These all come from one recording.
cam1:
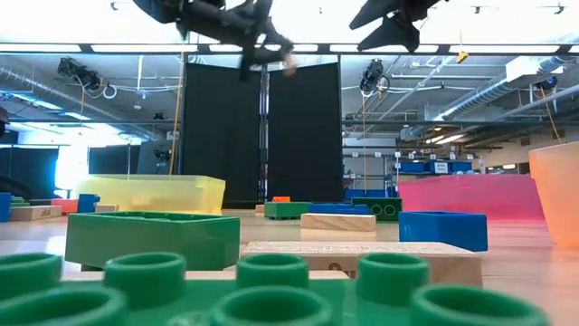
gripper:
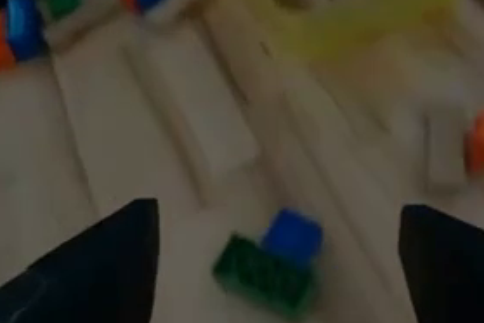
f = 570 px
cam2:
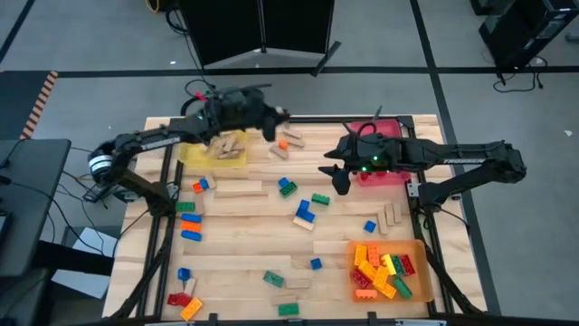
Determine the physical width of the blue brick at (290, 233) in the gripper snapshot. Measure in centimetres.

My estimate is 3.5 cm.

